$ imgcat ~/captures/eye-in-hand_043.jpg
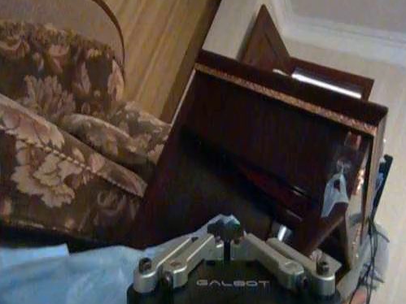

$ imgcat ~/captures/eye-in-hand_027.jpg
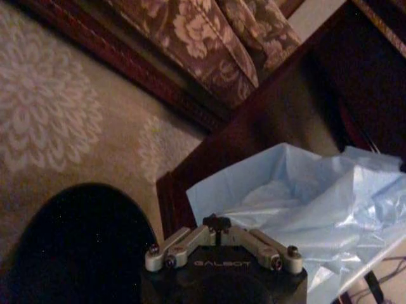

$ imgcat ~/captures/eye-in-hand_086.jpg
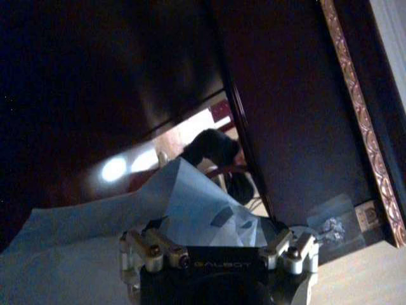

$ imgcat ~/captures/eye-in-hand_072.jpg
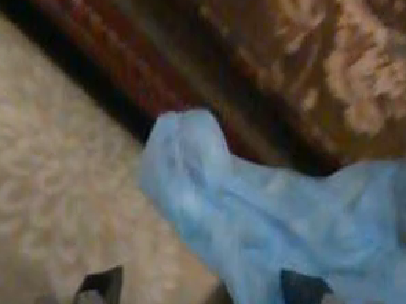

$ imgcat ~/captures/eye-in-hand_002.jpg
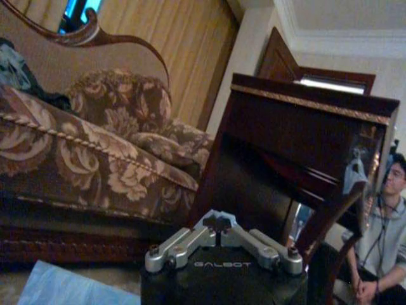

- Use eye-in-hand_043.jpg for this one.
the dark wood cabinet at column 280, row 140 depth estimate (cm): 56.8
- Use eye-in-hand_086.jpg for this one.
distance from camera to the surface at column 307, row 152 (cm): 30.3
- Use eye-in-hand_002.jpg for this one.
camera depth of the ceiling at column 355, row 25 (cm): 266.7
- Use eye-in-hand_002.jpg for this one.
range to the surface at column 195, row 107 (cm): 325.7
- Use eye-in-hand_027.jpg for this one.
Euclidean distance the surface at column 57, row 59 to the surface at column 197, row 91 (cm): 59.3
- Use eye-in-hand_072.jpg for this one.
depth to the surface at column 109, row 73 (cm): 83.9
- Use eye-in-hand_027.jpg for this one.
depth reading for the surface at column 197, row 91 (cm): 107.0
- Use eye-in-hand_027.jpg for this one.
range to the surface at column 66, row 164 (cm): 60.2
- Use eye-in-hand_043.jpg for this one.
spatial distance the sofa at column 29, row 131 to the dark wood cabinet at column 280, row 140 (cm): 66.3
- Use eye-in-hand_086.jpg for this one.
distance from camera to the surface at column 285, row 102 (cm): 32.0
